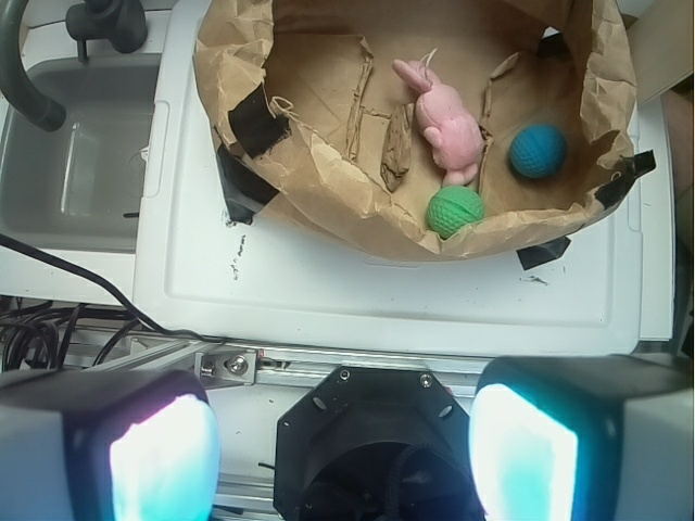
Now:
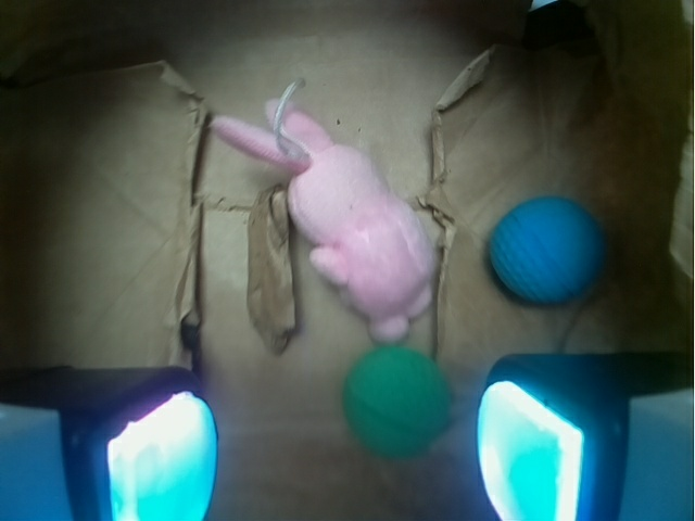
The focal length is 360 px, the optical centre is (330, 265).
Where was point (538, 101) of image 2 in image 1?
[541, 84]
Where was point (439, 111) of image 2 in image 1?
[491, 79]
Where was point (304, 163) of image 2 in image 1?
[429, 87]
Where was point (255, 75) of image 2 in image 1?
[397, 51]
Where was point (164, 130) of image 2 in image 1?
[348, 70]
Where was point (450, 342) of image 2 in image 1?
[485, 196]
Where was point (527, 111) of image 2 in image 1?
[535, 88]
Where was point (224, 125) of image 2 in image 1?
[398, 63]
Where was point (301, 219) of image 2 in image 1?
[424, 112]
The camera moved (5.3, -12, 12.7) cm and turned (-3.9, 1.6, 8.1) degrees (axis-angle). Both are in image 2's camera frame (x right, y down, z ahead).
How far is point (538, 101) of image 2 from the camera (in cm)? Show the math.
Same point in image 1: (541, 84)
Lens distortion: too large to triangulate
Depth ≈ 14.6 cm
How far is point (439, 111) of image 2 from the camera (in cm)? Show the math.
Same point in image 1: (491, 79)
Lens distortion: too large to triangulate
Depth ≈ 13.8 cm
